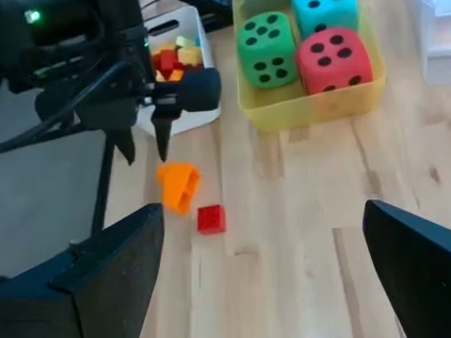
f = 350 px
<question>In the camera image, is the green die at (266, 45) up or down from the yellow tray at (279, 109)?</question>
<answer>up</answer>
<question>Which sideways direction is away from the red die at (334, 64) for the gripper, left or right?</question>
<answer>left</answer>
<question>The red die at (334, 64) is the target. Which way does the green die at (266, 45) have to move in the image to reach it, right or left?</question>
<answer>right</answer>
